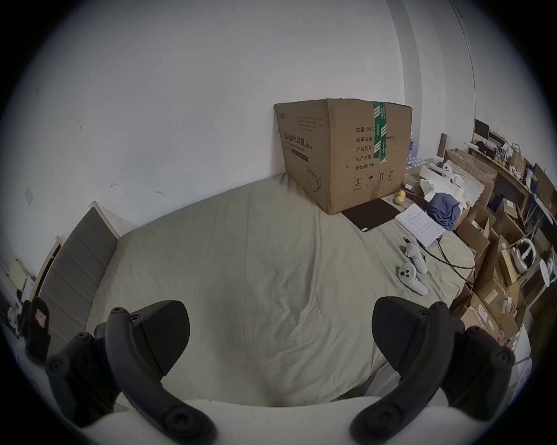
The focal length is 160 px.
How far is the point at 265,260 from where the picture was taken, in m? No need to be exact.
0.60 meters
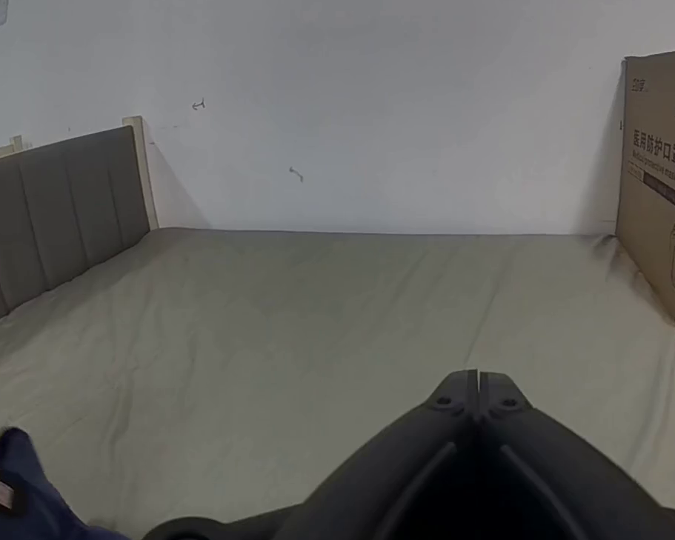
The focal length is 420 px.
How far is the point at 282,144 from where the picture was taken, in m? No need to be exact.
1.22 meters
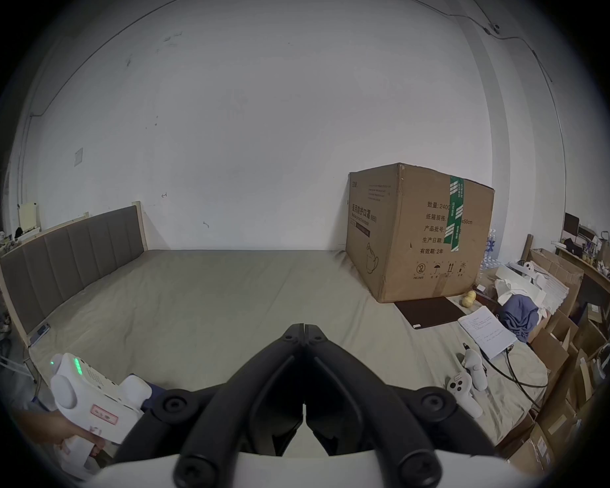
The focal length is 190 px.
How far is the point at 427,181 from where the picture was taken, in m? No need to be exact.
0.51 meters
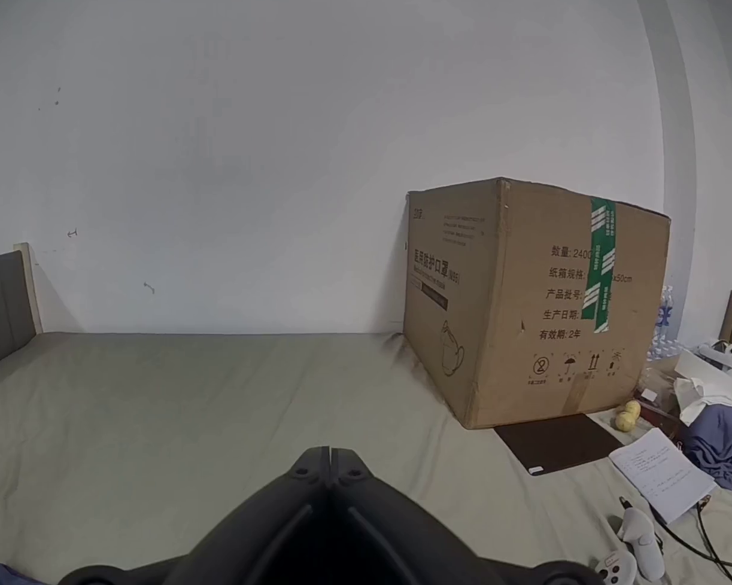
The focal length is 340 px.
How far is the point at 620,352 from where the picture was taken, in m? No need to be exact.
0.67 meters
